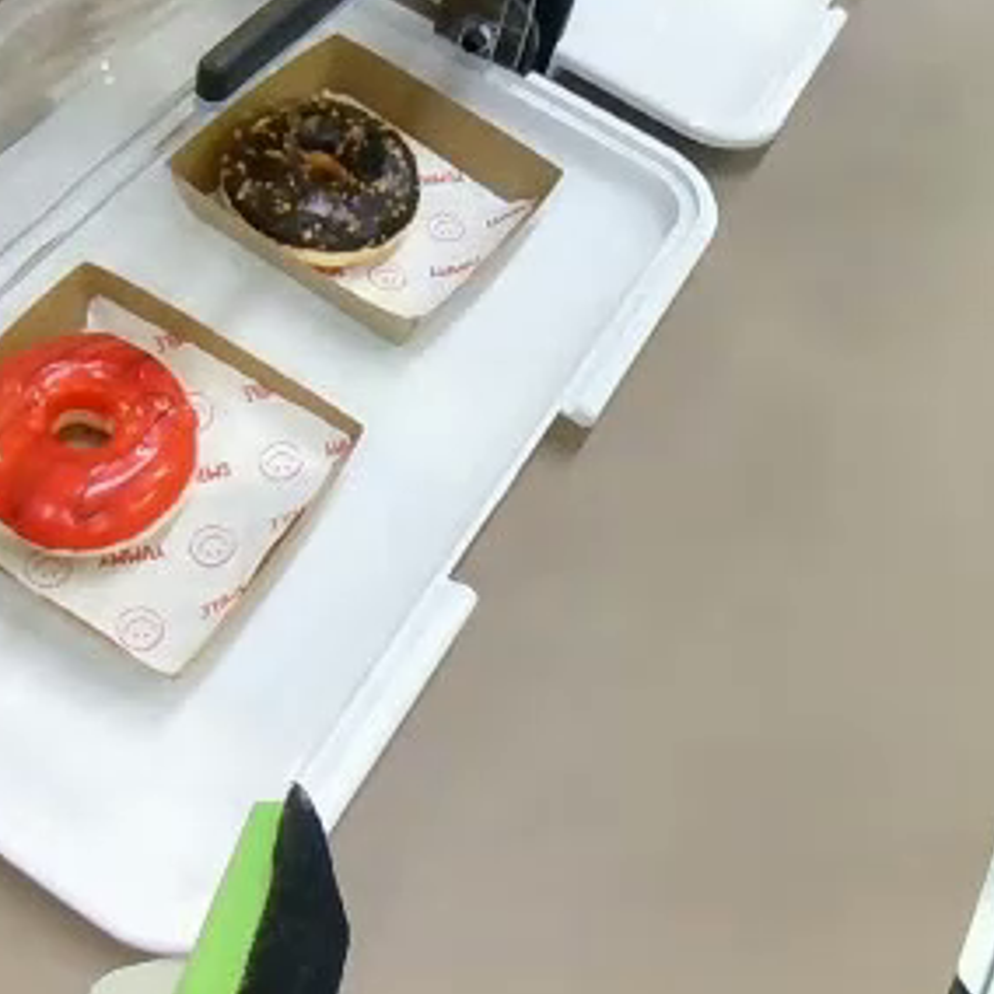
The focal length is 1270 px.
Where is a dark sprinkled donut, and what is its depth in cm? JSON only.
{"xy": [320, 176], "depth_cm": 55.7}
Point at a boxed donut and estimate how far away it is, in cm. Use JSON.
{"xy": [481, 187], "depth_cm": 61.1}
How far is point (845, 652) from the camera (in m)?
0.54
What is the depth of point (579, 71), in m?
0.67
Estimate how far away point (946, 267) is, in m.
0.69
